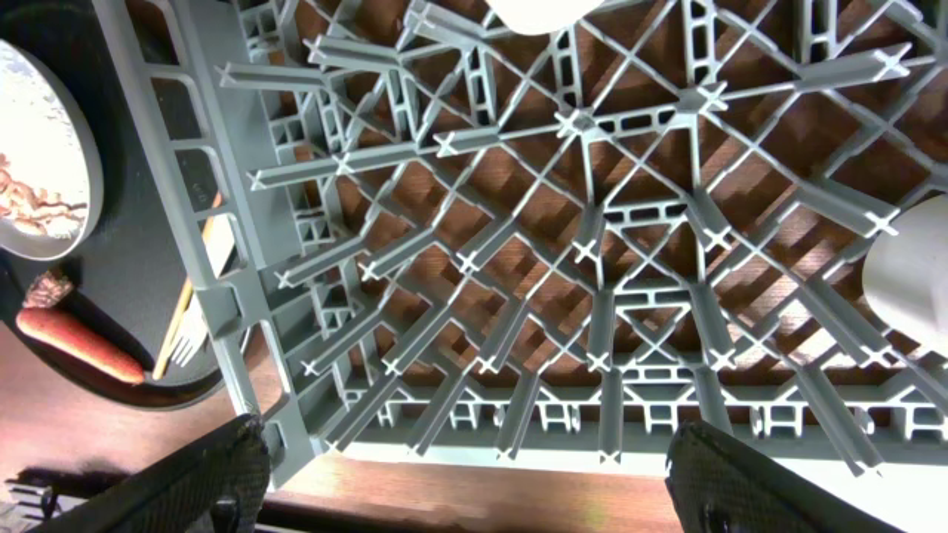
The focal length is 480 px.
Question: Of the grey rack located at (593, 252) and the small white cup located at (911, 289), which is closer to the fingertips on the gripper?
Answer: The grey rack.

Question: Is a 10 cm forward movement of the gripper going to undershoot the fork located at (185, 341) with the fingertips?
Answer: Yes.

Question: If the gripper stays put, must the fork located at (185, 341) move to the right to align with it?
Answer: Yes.

